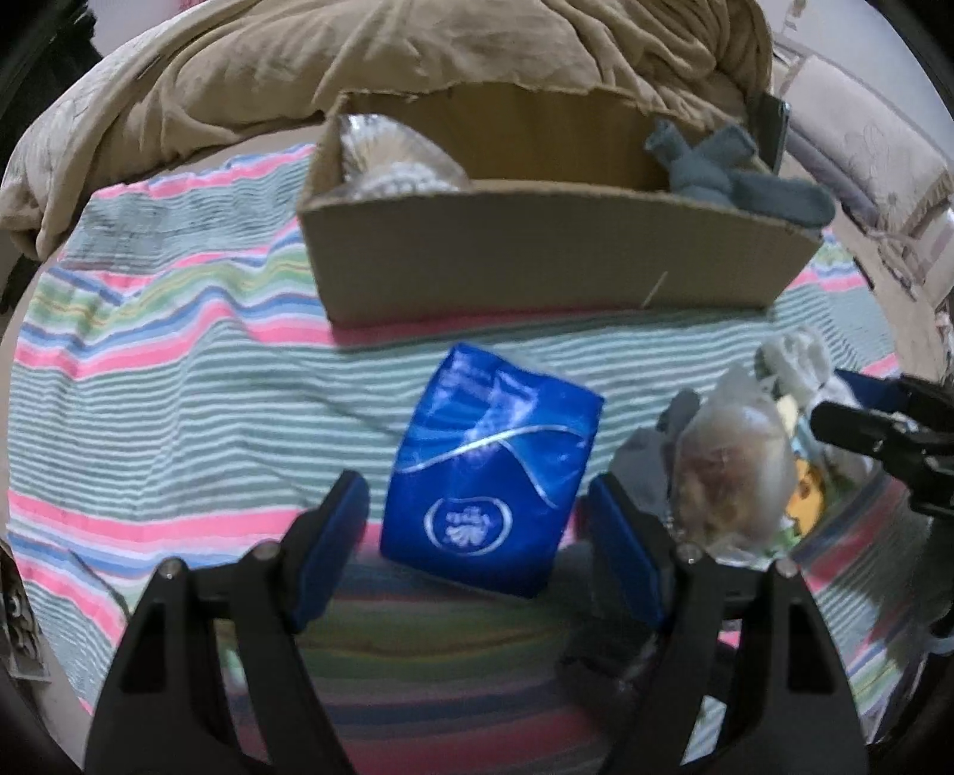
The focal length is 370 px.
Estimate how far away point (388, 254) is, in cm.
11.2
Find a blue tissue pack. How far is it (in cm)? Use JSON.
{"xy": [492, 468], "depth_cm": 10.7}
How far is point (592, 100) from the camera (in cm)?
16.0
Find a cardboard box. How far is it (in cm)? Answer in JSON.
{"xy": [537, 263], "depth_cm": 12.6}
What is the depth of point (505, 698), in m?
0.077
